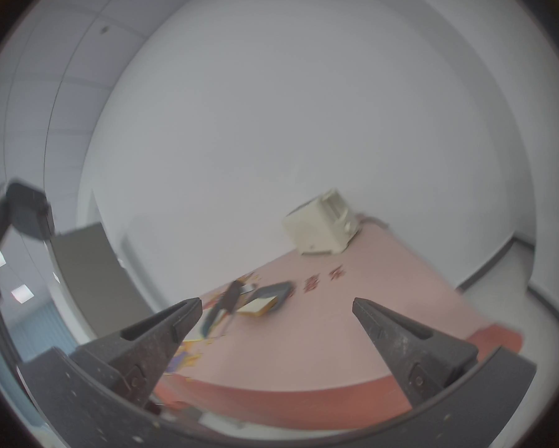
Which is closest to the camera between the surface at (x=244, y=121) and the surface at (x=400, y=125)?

surface at (x=400, y=125)

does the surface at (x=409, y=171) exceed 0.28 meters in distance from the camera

yes

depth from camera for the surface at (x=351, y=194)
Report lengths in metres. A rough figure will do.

0.45

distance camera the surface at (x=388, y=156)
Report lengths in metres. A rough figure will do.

0.40

